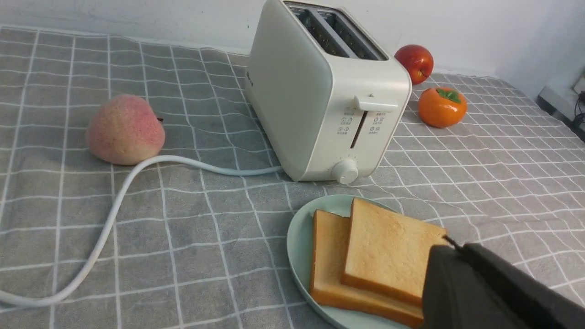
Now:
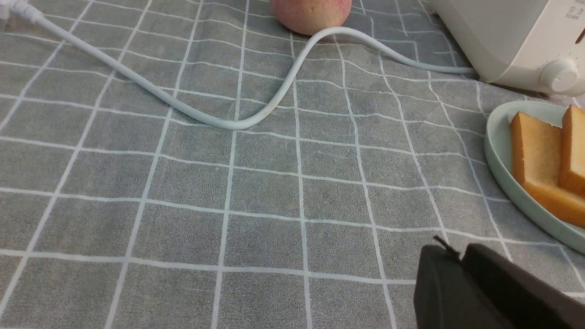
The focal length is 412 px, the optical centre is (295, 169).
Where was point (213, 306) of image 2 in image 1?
out of view
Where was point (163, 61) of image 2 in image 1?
out of view
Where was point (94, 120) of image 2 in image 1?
out of view
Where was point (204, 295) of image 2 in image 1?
out of view
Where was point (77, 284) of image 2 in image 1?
out of view
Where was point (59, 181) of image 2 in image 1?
out of view
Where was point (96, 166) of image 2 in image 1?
out of view
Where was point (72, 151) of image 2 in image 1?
out of view
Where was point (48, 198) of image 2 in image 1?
out of view
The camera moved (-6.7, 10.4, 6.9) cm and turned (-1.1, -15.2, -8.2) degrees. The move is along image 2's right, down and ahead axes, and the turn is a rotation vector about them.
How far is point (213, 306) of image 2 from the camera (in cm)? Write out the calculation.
In image 1: out of view, so can't triangulate
Depth ≈ 19.6 cm
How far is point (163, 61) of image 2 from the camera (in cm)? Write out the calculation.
In image 1: out of view, so can't triangulate
Depth ≈ 32.3 cm
